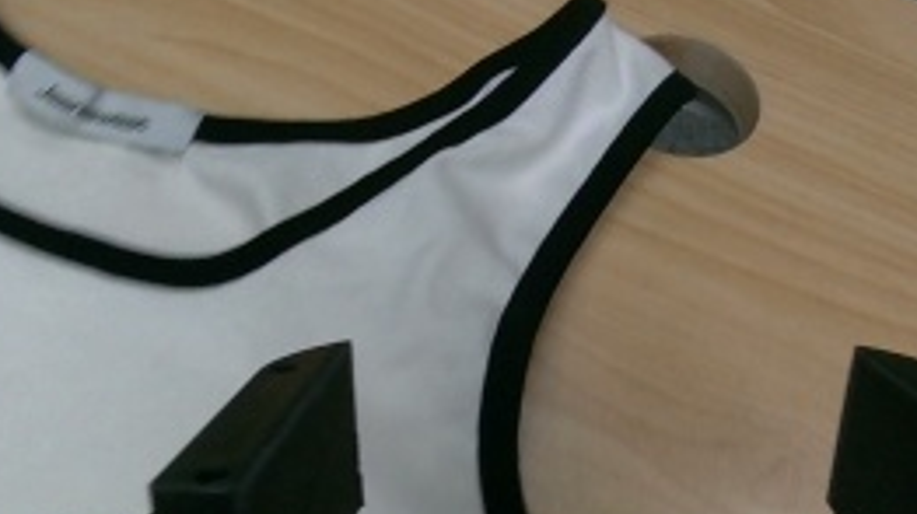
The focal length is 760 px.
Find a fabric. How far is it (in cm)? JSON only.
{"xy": [50, 281], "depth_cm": 18.9}
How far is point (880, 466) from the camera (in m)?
0.09
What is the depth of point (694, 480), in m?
0.18
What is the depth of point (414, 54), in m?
0.23
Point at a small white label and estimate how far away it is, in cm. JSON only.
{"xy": [117, 117], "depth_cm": 21.2}
